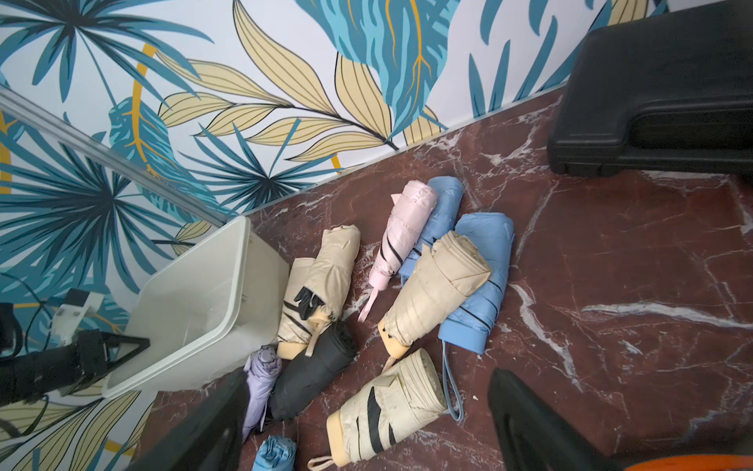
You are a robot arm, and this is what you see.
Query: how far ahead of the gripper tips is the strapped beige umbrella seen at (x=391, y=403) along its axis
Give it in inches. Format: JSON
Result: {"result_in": 4.9}
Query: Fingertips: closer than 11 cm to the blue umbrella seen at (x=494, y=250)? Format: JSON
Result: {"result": false}
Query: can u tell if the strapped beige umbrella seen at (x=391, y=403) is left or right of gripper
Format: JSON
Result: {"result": "right"}
